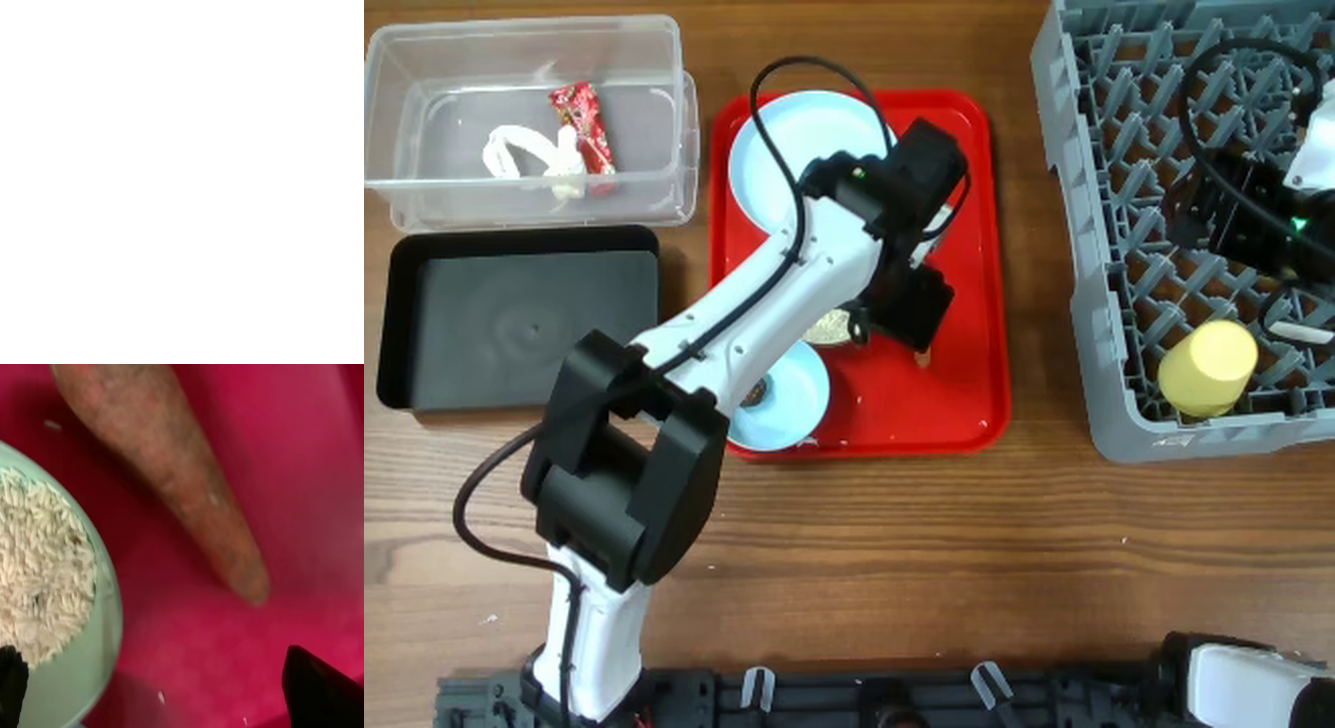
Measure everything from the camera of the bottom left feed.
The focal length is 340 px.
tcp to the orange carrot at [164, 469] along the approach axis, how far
41 millimetres
